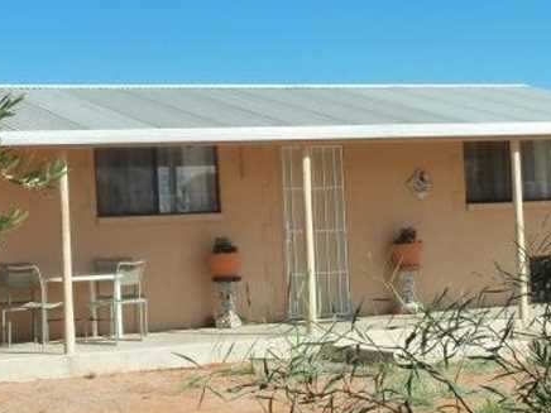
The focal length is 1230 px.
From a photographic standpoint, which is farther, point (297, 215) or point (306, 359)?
point (297, 215)

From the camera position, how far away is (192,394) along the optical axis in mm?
11349

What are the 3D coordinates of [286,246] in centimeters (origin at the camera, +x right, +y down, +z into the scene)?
(13, 51, 1551)

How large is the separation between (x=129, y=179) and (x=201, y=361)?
9.02 ft

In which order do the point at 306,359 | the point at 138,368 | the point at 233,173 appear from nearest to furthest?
the point at 306,359 < the point at 138,368 < the point at 233,173

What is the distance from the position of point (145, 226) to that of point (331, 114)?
9.19 ft

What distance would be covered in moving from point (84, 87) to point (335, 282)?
14.2ft

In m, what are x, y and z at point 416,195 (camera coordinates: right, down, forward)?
(1.87, -0.15, 16.37)

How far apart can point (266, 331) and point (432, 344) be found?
25.7 ft

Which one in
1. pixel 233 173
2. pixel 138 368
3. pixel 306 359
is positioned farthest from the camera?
pixel 233 173

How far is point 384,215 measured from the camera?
16.2 meters

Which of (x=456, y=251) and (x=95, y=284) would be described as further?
(x=456, y=251)

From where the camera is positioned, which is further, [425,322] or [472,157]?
[472,157]

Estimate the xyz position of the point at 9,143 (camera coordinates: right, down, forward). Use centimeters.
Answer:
(-262, -62, 1200)

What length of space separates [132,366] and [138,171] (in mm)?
2850

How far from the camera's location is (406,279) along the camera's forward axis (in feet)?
52.5

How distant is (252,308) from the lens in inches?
599

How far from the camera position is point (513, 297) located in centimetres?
623

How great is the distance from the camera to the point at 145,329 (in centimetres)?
1436

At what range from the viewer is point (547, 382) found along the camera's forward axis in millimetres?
6187

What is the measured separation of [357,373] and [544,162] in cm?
1180

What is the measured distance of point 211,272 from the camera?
14971 mm

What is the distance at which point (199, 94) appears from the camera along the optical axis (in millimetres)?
16871
